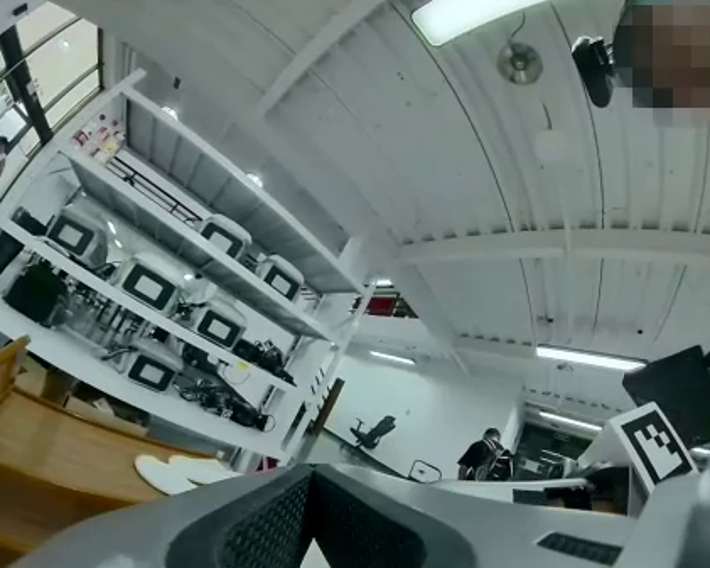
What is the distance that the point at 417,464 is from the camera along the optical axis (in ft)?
11.517

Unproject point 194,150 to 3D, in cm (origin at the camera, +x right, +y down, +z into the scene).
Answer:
(-82.8, -77.6, 120.9)

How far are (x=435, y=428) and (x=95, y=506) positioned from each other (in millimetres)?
5234

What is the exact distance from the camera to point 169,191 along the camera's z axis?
1511 millimetres

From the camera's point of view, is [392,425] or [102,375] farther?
[392,425]

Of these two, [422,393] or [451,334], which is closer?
[451,334]

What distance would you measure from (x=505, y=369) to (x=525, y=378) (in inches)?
17.65

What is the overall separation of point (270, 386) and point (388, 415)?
3.897m

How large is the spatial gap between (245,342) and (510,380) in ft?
15.884

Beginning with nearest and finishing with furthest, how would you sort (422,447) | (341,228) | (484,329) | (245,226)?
(245,226) → (341,228) → (484,329) → (422,447)

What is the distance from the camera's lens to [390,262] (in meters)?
2.930

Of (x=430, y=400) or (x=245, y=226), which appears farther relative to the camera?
(x=430, y=400)

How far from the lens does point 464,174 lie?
1.968 metres

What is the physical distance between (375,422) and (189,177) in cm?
535.5

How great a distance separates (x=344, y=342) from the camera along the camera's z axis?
1721mm

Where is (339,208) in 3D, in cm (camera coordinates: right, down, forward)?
(-13.4, -73.5, 250.6)

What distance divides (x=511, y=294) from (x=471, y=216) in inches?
45.22

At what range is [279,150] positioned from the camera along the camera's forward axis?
2.097m

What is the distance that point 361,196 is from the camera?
2614 millimetres

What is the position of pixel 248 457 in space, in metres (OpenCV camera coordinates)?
(-0.799, 1.332, 1.561)

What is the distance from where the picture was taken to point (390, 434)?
471.0cm

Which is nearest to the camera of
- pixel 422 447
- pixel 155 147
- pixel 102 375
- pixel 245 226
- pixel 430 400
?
pixel 102 375

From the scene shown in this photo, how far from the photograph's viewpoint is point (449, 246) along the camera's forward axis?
8.240 ft
